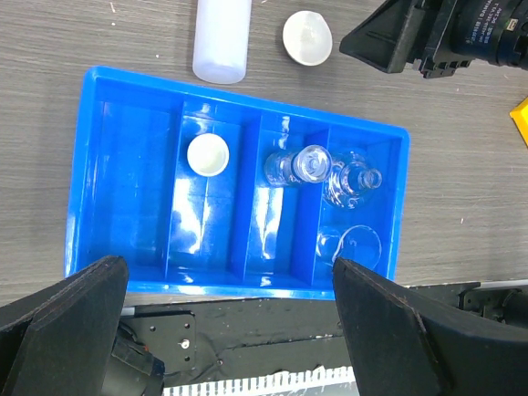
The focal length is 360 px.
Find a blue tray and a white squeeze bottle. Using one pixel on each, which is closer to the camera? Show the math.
Blue tray: pixel (222, 234), depth ≈ 43.3 cm
White squeeze bottle: pixel (222, 22), depth ≈ 37.1 cm
Compare the depths: 37.1 < 43.3
Closer: white squeeze bottle
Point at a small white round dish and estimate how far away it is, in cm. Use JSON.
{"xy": [307, 40], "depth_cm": 43.6}
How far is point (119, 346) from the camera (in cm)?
29.9
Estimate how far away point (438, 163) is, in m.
0.52
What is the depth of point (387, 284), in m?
0.11
